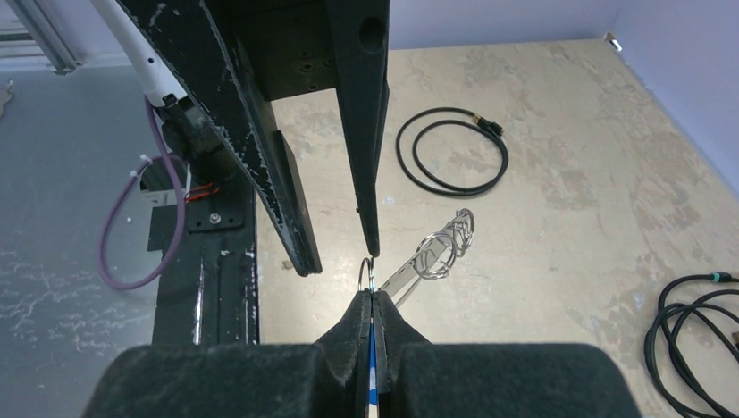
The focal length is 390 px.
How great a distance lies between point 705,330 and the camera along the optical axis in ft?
1.489

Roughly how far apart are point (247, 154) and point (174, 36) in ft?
0.121

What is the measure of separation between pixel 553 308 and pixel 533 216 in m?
0.133

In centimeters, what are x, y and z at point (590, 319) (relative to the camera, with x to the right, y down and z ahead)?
(26.7, 13.3, 45.8)

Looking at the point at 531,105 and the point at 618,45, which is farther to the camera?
the point at 618,45

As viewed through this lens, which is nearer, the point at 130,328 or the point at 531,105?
the point at 130,328

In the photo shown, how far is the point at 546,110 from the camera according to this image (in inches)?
25.98

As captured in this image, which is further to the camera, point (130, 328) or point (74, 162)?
point (74, 162)

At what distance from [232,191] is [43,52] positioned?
470mm

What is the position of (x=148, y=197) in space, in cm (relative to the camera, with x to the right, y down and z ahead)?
(-29.4, -1.5, 52.1)

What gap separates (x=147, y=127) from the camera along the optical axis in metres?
0.593

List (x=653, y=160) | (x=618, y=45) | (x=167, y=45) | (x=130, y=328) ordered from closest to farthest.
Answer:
(x=167, y=45)
(x=130, y=328)
(x=653, y=160)
(x=618, y=45)

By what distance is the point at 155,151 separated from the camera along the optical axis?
1.864 feet

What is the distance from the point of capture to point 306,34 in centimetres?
13.9

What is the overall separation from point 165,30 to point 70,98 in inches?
26.70

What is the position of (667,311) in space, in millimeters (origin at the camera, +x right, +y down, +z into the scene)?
(357, 123, 450)

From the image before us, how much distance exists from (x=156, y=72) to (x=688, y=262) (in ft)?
2.264

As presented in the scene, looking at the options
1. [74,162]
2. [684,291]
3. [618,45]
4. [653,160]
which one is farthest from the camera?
[618,45]

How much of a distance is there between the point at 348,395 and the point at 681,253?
63.6 centimetres

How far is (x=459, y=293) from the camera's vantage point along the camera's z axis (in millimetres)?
470

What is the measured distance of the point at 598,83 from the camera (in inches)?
27.91

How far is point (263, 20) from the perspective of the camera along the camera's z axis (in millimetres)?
128

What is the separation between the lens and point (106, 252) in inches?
18.75
